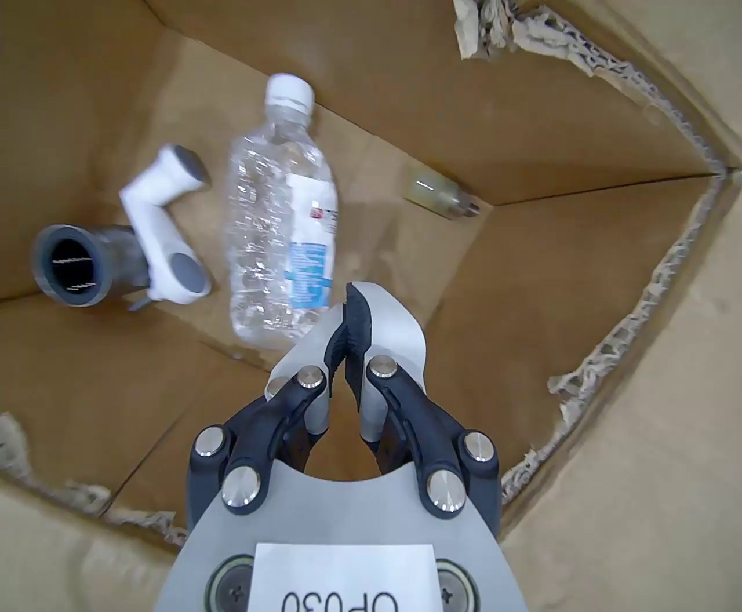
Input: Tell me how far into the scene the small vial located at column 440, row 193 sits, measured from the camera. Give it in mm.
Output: Maybe 203 mm.
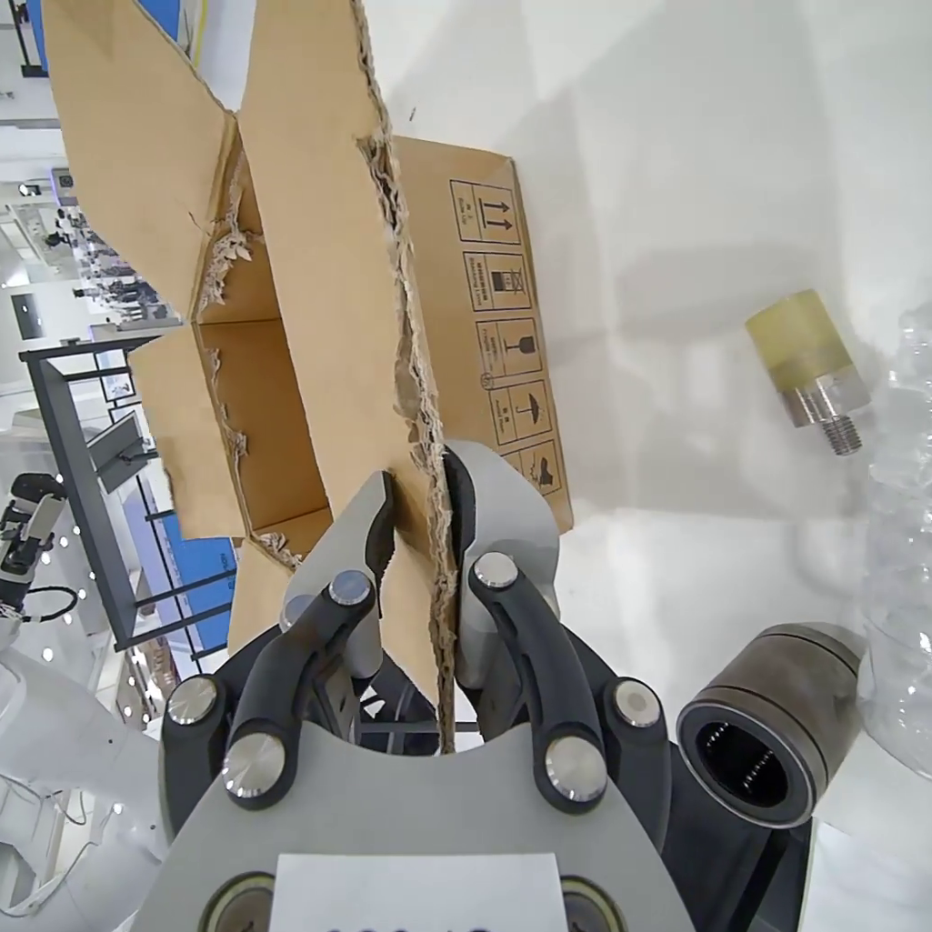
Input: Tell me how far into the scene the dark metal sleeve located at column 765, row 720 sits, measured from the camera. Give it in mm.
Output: Maybe 145 mm.
